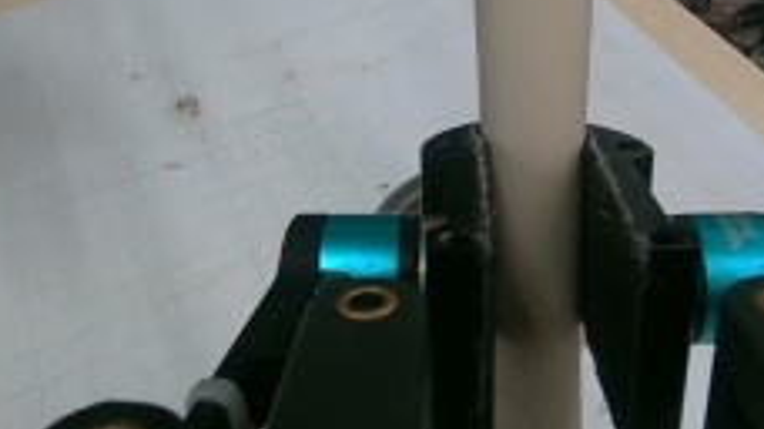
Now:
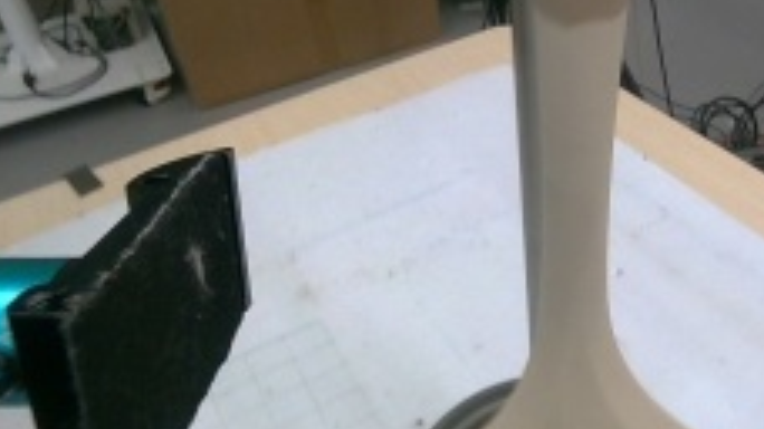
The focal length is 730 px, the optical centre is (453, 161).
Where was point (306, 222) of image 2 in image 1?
[290, 17]
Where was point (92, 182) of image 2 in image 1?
out of view
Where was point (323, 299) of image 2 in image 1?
[305, 83]
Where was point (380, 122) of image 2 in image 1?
out of view
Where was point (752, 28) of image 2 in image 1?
out of view
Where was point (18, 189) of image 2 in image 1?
out of view
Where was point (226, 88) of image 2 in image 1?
out of view
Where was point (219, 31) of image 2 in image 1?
out of view
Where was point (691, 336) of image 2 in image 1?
hidden
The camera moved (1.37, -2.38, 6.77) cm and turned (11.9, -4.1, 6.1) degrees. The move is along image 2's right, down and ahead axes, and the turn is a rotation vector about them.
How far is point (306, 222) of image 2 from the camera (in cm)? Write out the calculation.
Same point in image 1: (290, 17)
Lens distortion: small
Corrected for the turn = (290, 17) rotated by (-11.9, 4.1, -6.1) degrees = (340, 186)
Parallax in y = 186 − 222 = -36 px
Pixels from centre = 186 − 161 = 25 px
Depth = (focal length × move down − pixels from centre × move ahead) ÷ parallax = (730 × (-2.38) − 25 × 6.77) ÷ (-36) = (-1737.4 − 169.25) ÷ (-36) = -1906.65 ÷ (-36) = 53.0 cm
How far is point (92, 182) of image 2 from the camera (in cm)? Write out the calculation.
Same point in image 1: out of view, so can't triangulate
Depth by eye ≈ 62.2 cm
